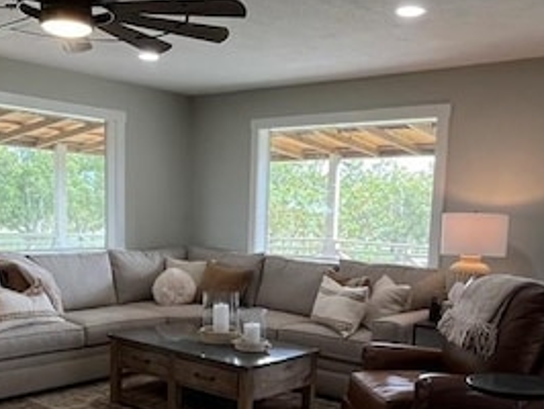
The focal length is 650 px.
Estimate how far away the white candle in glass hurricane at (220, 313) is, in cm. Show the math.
Edges: (221, 291), (221, 342)
Actual span ≈ 32.8 cm
Span in pixels = 342 − 291 = 51 px
Distance = focal length × actual span ÷ span in pixels = 650 × 32.8 ÷ 51 = 418.0 cm
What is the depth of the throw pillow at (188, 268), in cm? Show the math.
Edges: (165, 266), (204, 270)
Actual span ≈ 36.9 cm
Span in pixels = √((204 − 165)² + (270 − 266)²) = 39 px
Distance = focal length × actual span ÷ span in pixels = 650 × 36.9 ÷ 39 = 615.0 cm
